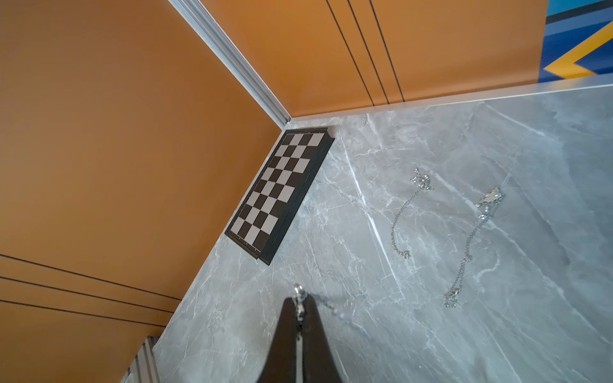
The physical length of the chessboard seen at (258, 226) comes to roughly 12.2 in.
